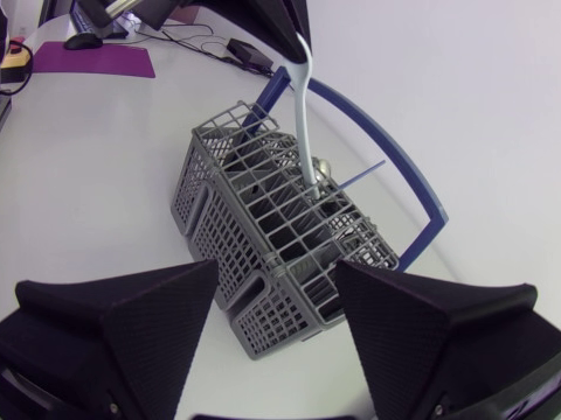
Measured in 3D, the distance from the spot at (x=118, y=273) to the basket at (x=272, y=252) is 165 mm.
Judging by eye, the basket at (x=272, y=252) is 188 mm from the camera.
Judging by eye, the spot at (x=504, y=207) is 481 mm from the camera.
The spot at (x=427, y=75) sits 588 mm from the camera.
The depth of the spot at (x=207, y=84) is 639 mm.
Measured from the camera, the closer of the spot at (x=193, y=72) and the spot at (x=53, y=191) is the spot at (x=53, y=191).
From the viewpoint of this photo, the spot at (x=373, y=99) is 728 mm away.
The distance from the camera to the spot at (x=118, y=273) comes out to 226 mm.
